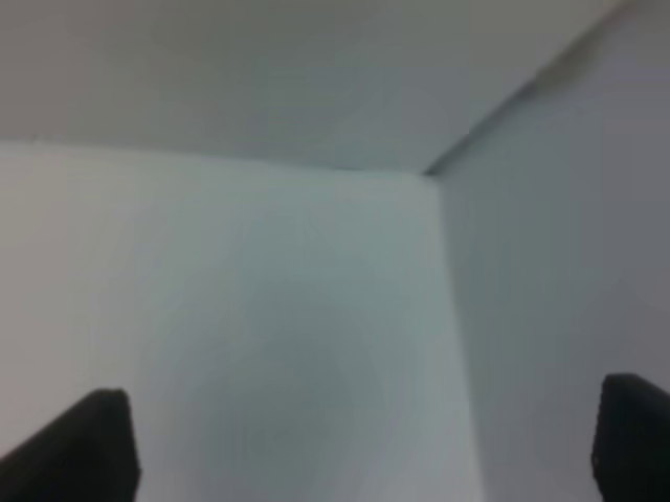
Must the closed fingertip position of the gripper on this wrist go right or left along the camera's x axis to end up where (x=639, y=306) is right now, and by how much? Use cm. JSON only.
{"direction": "right", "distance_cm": 22.1}

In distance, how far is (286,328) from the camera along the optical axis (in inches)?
20.86

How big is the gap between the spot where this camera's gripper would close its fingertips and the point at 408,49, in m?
0.374

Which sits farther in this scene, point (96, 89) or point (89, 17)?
point (96, 89)

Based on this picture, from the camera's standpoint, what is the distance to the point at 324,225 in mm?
586

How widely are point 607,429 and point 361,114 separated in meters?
0.440

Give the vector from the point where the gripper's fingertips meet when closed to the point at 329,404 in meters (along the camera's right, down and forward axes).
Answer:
(-0.009, 0.093, 0.396)

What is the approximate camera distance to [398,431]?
528 mm

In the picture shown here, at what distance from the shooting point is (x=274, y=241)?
22.08 inches

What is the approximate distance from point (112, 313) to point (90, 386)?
0.057 m

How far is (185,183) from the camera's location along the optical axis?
0.552 metres

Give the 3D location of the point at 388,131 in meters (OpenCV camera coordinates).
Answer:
(0.045, -0.106, 0.557)

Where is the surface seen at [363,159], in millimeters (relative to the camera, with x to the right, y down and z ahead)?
(25, -86, 594)

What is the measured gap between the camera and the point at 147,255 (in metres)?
0.513

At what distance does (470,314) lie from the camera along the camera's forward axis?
60.1 cm

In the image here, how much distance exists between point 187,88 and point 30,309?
0.197 meters

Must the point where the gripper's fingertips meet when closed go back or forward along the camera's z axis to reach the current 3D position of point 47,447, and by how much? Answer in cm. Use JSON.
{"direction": "back", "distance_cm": 2.6}

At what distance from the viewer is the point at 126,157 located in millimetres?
542

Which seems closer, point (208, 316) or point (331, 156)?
point (208, 316)

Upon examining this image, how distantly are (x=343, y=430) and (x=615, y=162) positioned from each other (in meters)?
0.292

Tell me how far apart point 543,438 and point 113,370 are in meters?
0.361

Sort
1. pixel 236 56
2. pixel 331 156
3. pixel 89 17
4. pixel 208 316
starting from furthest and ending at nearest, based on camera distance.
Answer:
pixel 331 156 → pixel 208 316 → pixel 236 56 → pixel 89 17

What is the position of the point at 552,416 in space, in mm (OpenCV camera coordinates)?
(185, 142, 553)

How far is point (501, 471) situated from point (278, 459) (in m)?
0.196

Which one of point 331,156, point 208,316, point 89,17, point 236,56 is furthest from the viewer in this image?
point 331,156

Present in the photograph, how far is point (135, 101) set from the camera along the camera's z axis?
1.562 ft

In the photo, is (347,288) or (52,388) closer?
(52,388)
